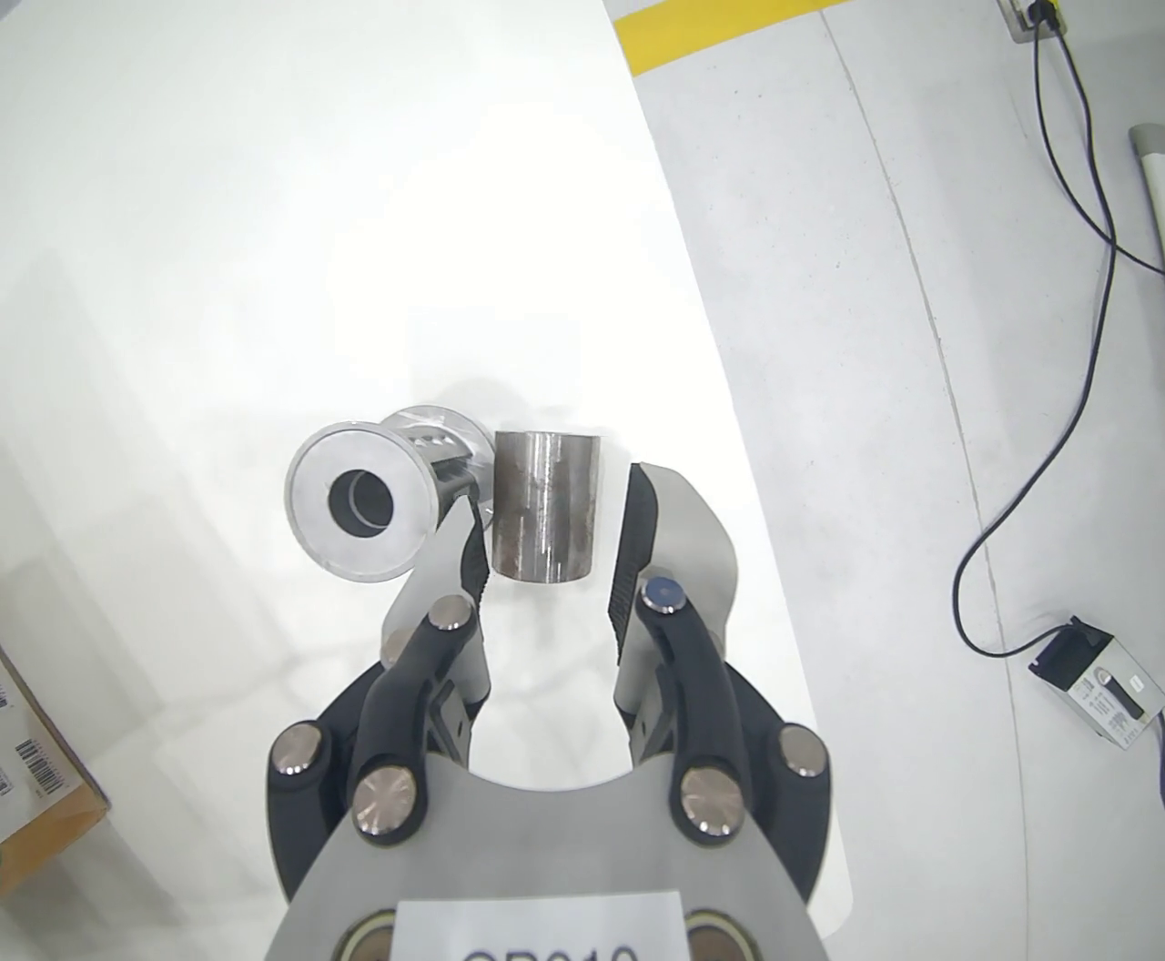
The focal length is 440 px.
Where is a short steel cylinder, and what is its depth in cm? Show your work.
Pixel: (543, 475)
Edges: (539, 583), (548, 432)
Apparent size = sqrt((548 - 539)^2 + (583 - 432)^2) = 151 px
True size: about 5.0 cm
Distance = focal length * true size / apparent size = 440 * 5.0 / 151 = 14.6 cm
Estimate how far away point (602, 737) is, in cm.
19.5
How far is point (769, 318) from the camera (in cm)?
63.8
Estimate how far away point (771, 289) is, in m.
0.632
